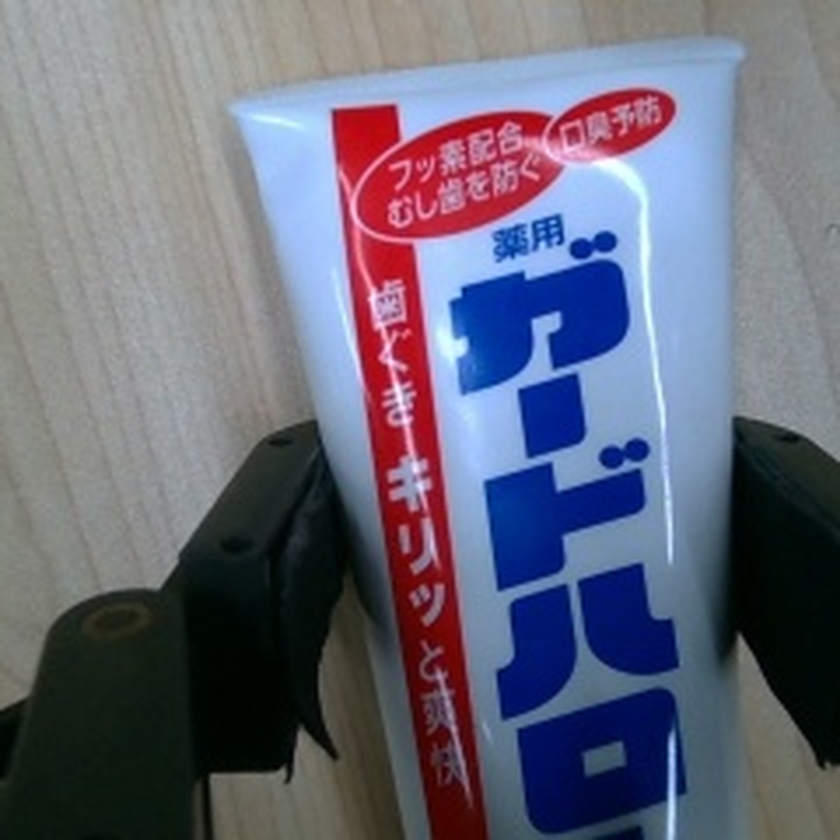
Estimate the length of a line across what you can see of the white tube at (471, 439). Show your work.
Real size ≈ 4.2 cm
Opposite edges: (325, 440), (731, 438)
Size in pixels = √((731 − 325)² + (440 − 438)²) = 406 px
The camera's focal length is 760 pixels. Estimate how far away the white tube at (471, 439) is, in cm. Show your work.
Distance = focal length × real size / size in pixels = 760 × 4.2 / 406 = 7.9 cm
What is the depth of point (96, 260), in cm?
10.1
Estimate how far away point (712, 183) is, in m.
0.073
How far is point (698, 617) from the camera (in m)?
0.078
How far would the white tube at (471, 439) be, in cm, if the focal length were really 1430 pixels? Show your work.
Distance = focal length × real size / size in pixels = 1430 × 4.2 / 406 = 14.8 cm
